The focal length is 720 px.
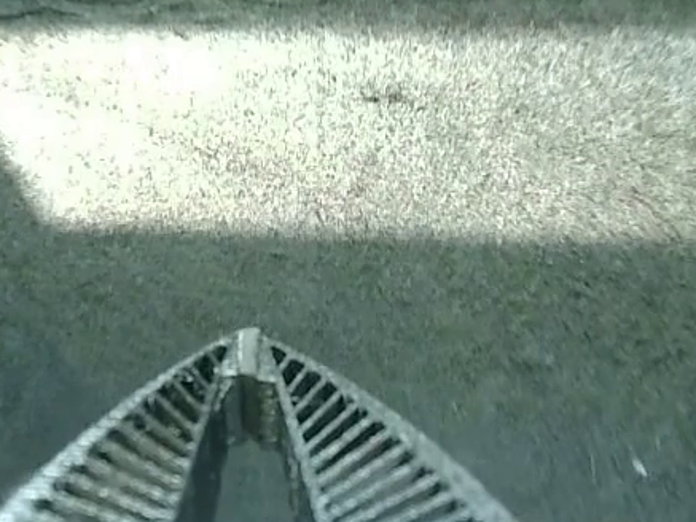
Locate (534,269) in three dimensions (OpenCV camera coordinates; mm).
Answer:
(53, 2, 209)

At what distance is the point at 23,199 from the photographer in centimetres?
21.6

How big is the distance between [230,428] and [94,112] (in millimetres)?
142

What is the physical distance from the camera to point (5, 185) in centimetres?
21.7

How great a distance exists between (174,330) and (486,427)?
91mm

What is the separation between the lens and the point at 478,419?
199 mm

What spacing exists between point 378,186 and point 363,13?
5.9 centimetres

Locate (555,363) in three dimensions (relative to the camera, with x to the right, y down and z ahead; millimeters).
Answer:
(57, 28, 203)

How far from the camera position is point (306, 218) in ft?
0.699

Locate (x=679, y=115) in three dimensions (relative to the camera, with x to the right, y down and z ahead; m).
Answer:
(0.099, -0.044, 0.221)

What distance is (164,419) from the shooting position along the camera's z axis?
103 millimetres

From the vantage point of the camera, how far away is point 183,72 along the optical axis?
0.742 ft

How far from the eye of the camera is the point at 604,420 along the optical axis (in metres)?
0.199

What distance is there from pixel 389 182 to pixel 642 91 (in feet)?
0.268

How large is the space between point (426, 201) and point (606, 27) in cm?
8.1

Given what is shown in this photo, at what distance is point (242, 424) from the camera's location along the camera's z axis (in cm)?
12.0

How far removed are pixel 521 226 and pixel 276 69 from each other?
9.0 centimetres

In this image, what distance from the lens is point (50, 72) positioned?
8.92 inches
